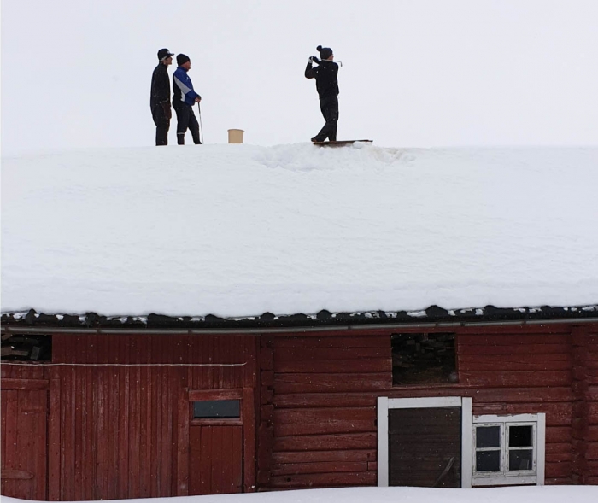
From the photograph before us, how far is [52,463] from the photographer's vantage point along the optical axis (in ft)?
17.7

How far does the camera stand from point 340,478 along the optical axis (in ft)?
18.7

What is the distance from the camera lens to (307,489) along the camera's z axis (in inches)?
213

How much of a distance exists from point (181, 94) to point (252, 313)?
5.48 metres

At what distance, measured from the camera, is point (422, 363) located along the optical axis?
609 cm

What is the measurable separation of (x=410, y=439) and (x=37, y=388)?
13.3ft

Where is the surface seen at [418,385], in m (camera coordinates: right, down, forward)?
(1.32, 1.48, 5.79)

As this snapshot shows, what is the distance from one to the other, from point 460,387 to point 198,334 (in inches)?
115

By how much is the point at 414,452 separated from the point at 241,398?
2.07 meters

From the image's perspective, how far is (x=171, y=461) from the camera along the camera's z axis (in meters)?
5.46

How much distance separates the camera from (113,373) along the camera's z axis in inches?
215

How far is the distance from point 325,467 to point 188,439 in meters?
1.51

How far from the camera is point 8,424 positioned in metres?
5.44

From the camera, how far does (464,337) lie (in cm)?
580

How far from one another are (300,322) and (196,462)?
1902mm

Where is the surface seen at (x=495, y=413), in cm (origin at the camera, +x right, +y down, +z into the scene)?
(218, 180, 581)

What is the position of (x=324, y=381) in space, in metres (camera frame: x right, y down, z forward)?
(0.27, 1.41, 5.68)

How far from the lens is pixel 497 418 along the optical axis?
5805mm
